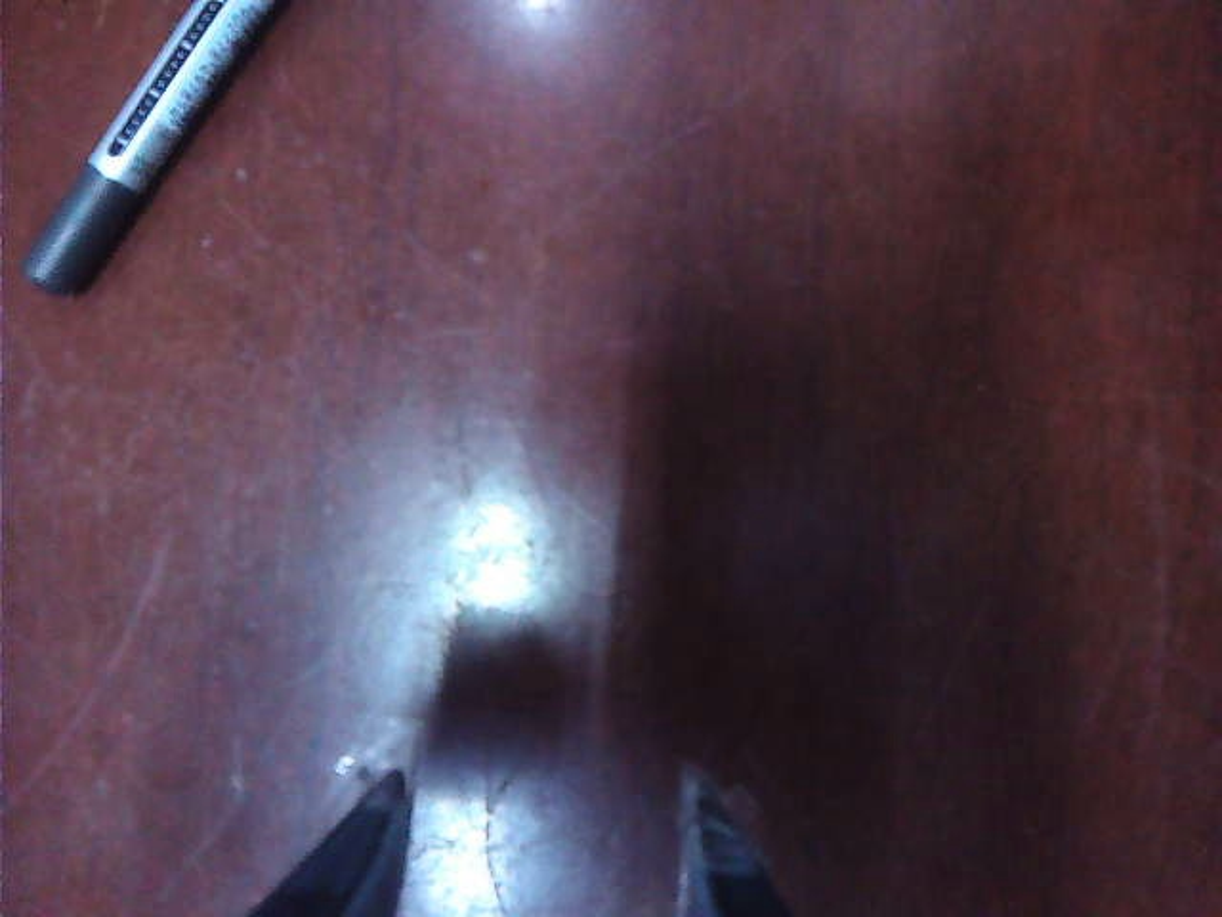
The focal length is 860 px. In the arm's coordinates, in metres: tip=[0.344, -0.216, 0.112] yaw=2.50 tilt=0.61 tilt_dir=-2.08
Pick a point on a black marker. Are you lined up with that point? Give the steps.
Black marker: at (218, 29)
Where the gripper would land if lowered vertically: (604, 704)
Error right in the picture ≈ -0.071 m
Error up in the picture ≈ 0.118 m
Picture right, in the arm's axes = (cos(yaw), sin(yaw)) = (cos(2.50), sin(2.50)) = (-0.801, 0.598)
Picture up, in the arm's axes = (-sin(yaw), cos(yaw)) = (-0.598, -0.801)
Move = error right × picture right + error up × picture up = -0.071 × (-0.801, 0.598) + 0.118 × (-0.598, -0.801) = (-0.014, -0.137) m
Goal = tip + move = (0.344, -0.216) + (-0.014, -0.137) = (0.330, -0.353) m
Length of the move = √((-0.014)² + (-0.137)²) = 0.138 m
Lined up (within 0.02 m)? 0.138 ≥ 0.02, so no
